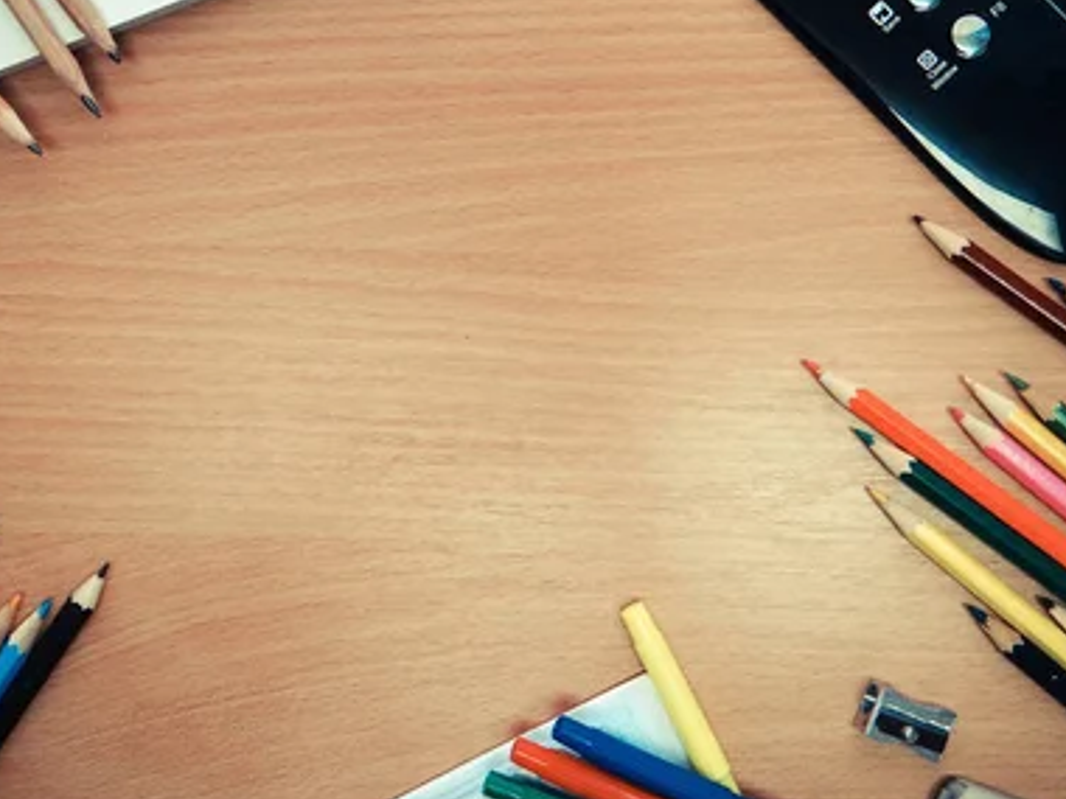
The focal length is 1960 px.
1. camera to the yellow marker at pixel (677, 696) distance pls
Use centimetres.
Its depth is about 54.8 cm.
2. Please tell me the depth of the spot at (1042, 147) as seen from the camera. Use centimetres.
About 56.4 cm from the camera.
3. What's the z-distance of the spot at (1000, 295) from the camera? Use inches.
Approximately 22.2 in.
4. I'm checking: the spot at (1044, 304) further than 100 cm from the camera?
no
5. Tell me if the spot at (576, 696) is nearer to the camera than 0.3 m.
no
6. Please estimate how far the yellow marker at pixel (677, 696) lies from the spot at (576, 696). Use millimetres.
It's about 28 mm.
